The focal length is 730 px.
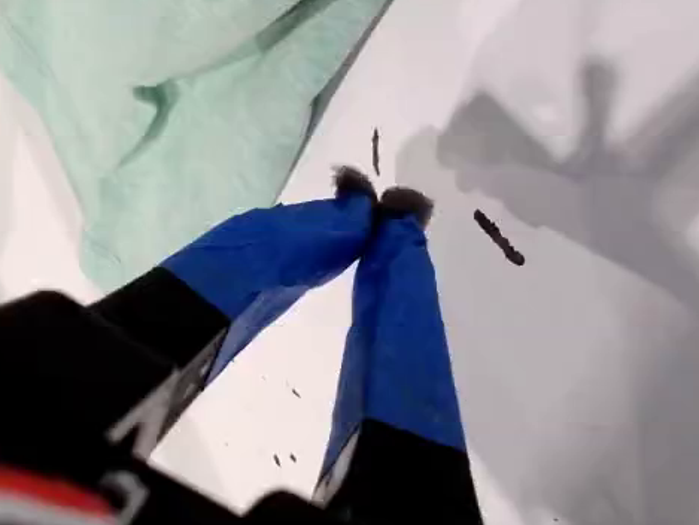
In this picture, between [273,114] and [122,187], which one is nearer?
[273,114]

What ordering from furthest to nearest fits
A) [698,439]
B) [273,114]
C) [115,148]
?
[115,148] → [273,114] → [698,439]

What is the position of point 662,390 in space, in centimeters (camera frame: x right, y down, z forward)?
(6.1, 2.5, 14.2)

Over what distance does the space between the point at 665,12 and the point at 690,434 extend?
7.8 centimetres

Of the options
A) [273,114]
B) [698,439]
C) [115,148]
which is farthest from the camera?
[115,148]

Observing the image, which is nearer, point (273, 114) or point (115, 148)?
point (273, 114)

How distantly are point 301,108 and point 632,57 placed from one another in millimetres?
94

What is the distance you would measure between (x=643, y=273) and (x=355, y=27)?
86 mm

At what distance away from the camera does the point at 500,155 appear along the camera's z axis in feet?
0.51

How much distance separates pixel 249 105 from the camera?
213 mm

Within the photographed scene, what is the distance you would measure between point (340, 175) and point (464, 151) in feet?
0.14

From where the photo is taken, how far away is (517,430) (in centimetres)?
17.2

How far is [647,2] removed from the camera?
0.12m

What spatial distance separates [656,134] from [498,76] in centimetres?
3.5

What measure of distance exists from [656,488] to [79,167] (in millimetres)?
280

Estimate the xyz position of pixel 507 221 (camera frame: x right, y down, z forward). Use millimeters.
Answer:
(34, -9, 157)

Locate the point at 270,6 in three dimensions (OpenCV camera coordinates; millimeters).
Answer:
(-19, -62, 181)

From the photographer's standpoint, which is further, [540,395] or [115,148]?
[115,148]

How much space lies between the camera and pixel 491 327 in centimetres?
16.9

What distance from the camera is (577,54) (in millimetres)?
134

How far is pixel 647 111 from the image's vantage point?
0.13 meters

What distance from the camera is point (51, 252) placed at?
410mm

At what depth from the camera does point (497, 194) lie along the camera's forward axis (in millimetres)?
158
